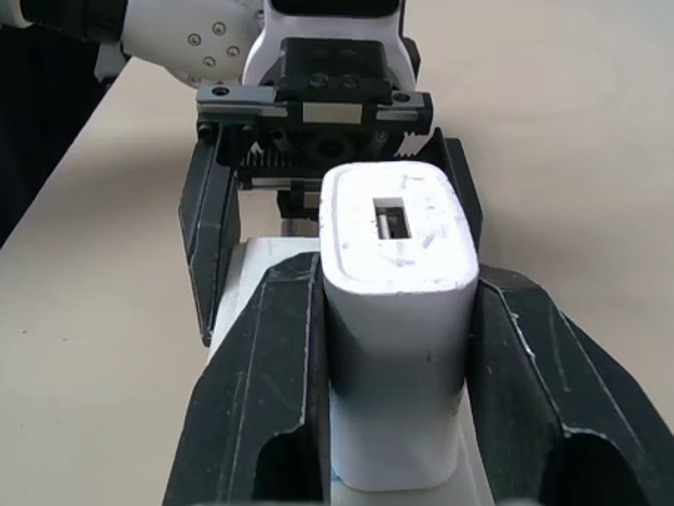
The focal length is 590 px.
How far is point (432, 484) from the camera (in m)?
0.103
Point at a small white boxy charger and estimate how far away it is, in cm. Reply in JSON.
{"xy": [399, 308], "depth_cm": 8.1}
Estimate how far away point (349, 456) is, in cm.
9.7
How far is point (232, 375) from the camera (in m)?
0.066
